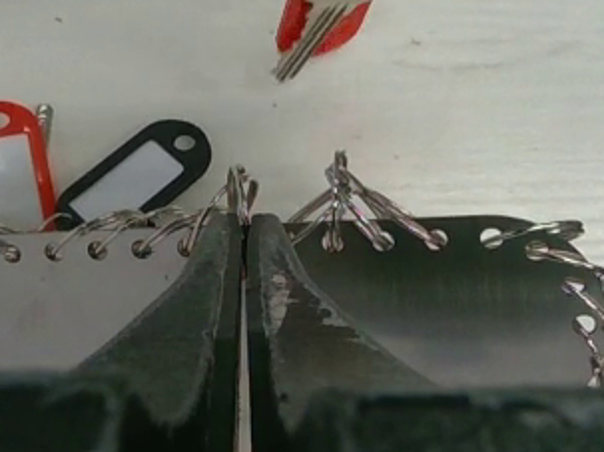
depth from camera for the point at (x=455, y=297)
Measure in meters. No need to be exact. 0.15 meters
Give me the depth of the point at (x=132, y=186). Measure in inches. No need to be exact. 8 inches
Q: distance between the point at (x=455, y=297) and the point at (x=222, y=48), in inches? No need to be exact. 4 inches
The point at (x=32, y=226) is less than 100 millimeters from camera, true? no
